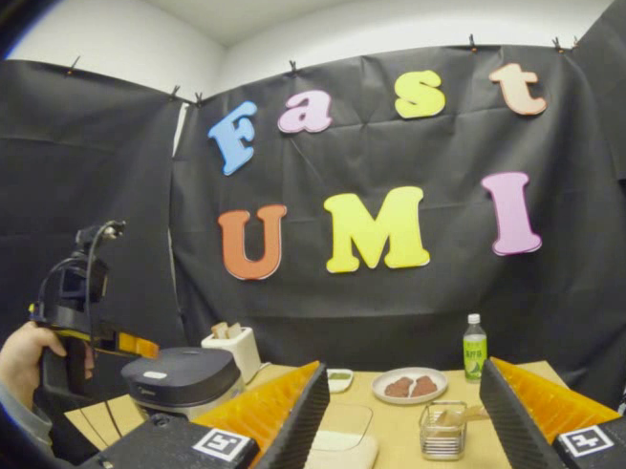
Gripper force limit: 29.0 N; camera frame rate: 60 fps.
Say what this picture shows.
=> A gripper's view of a table with food and kitchen items on it, in front of a black curtain decorated with colourful letters.
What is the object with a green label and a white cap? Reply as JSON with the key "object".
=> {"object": "bottle"}
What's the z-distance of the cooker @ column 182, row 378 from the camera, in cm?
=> Approx. 44.4 centimetres.
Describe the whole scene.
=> Two orange and black gripper jaws point towards a light-coloured table holding a plate of brown food, a drink bottle, a small clear container and a dark rounded appliance. Behind the table hangs a black curtain with big colourful letters on it. At the left, a hand holds another device with a black body and an orange tip.
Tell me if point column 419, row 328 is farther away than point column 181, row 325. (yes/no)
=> No.
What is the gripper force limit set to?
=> 29.0 N
